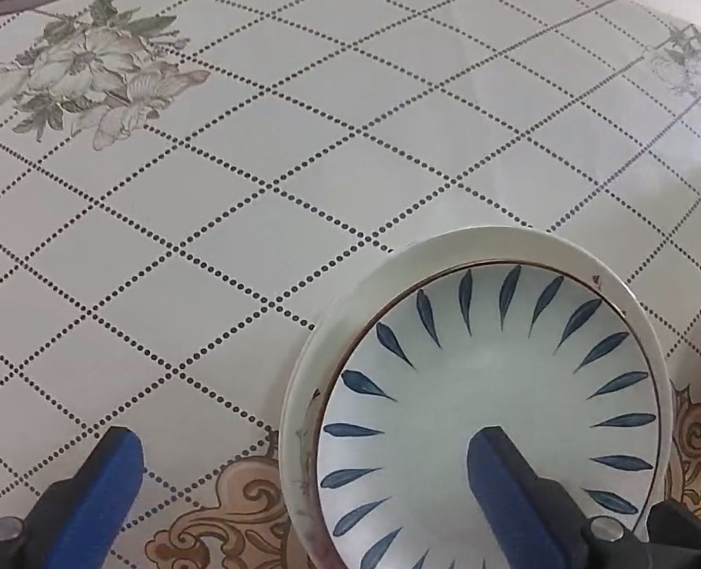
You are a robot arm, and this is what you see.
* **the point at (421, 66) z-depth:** 28.1 cm
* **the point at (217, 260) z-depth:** 24.6 cm
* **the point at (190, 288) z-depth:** 24.2 cm
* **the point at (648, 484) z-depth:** 19.2 cm
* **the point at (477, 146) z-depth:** 27.1 cm
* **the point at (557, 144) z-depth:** 27.6 cm
